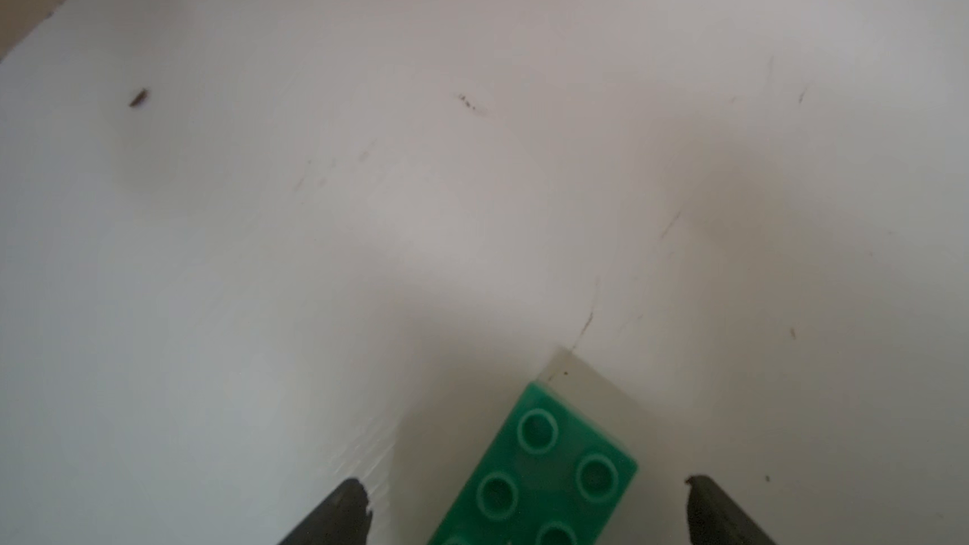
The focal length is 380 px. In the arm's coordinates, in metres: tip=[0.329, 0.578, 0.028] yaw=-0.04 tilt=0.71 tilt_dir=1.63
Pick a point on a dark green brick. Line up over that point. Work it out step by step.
Dark green brick: at (522, 543)
Spot straight below the gripper: (518, 507)
Gap right in the image ≈ 0.002 m
Gap up in the image ≈ -0.006 m
Image right, in the arm's axes = (cos(yaw), sin(yaw)) = (cos(-0.04), sin(-0.04)) = (0.999, -0.040)
Image up, in the arm's axes = (-sin(yaw), cos(yaw)) = (0.040, 0.999)
Move = gap right × image right + gap up × image up = 0.002 × (0.999, -0.040) + (-0.006) × (0.040, 0.999) = (0.002, -0.006) m
Target = tip + move = (0.329, 0.578) + (0.002, -0.006) = (0.331, 0.572) m
Length of the move = √(0.002² + (-0.006)²) = 0.006 m
Lined up before the move (within 0.02 m)? 0.006 < 0.02, so yes
